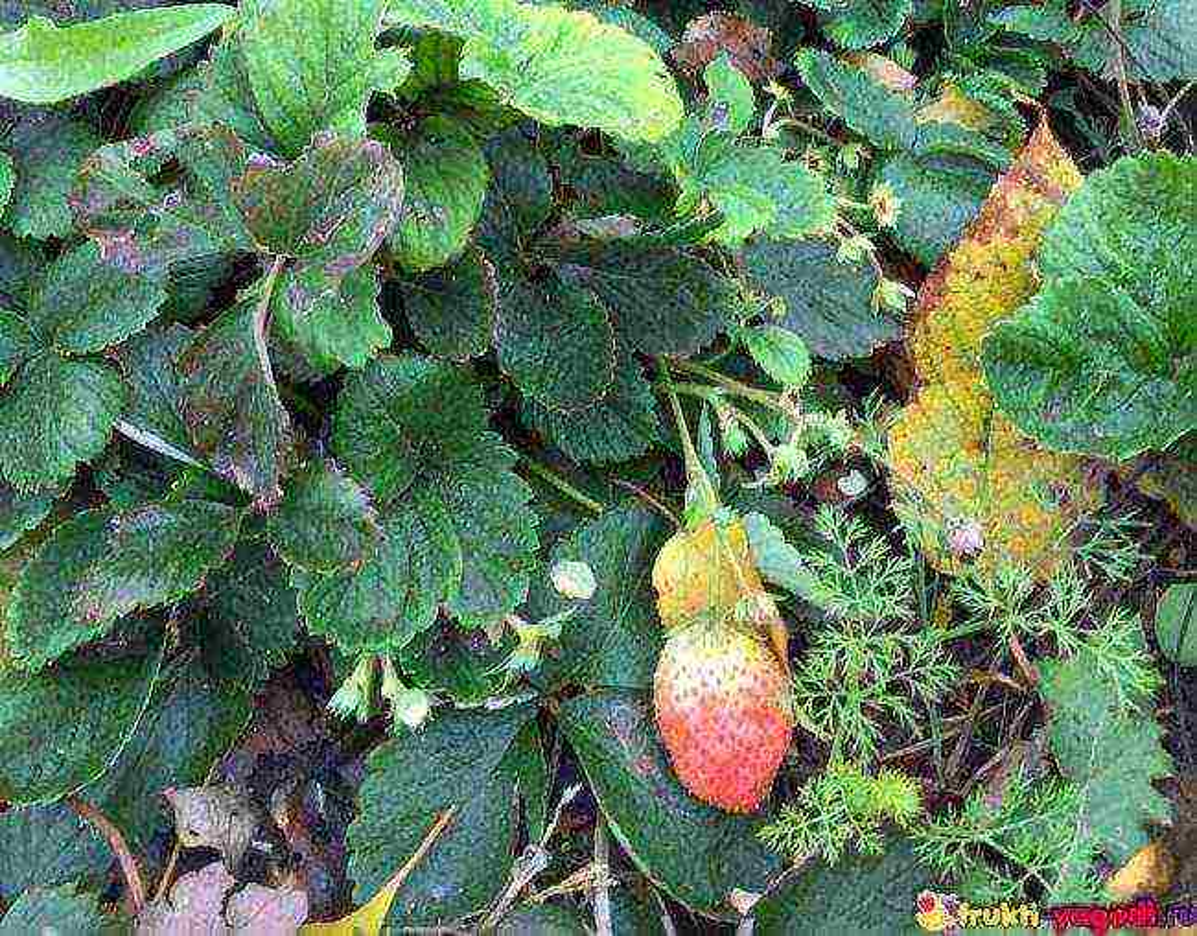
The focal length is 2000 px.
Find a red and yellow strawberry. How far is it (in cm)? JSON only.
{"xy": [719, 667], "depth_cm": 43.1}
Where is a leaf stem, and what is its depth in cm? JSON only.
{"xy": [689, 446], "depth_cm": 46.3}
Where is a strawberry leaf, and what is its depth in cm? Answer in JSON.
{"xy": [662, 807], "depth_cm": 44.7}
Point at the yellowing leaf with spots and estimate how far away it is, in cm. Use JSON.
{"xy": [954, 400], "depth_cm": 48.7}
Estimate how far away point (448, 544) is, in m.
0.428
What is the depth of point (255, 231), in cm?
40.2
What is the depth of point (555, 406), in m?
0.443
